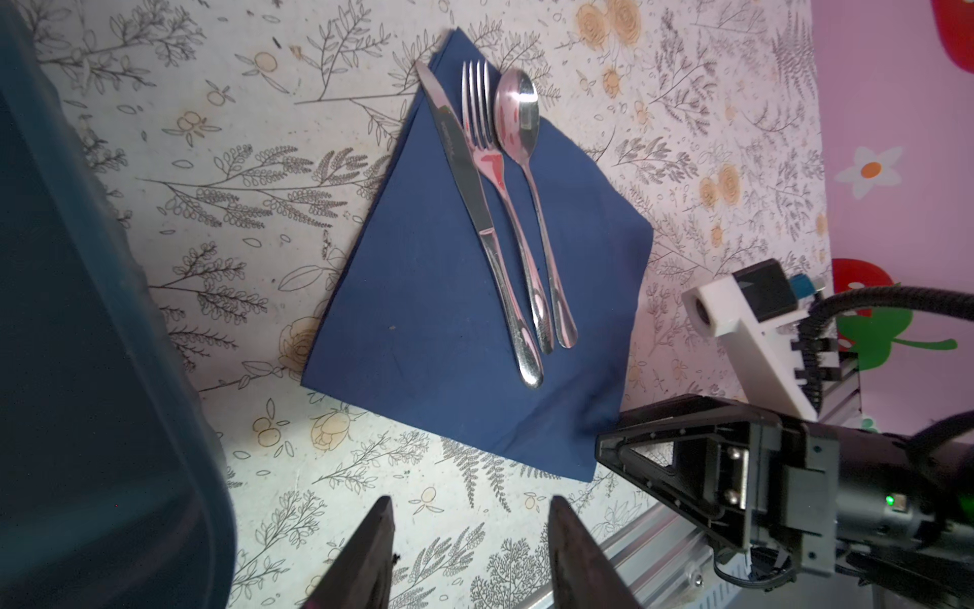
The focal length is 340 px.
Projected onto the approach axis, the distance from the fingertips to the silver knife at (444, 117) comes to 16.0 cm.
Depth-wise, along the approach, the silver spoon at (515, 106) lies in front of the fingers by 17.3 cm.
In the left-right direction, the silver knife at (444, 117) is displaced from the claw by 1.3 cm left.
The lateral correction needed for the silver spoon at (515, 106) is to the right.
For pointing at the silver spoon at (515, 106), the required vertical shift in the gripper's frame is up.
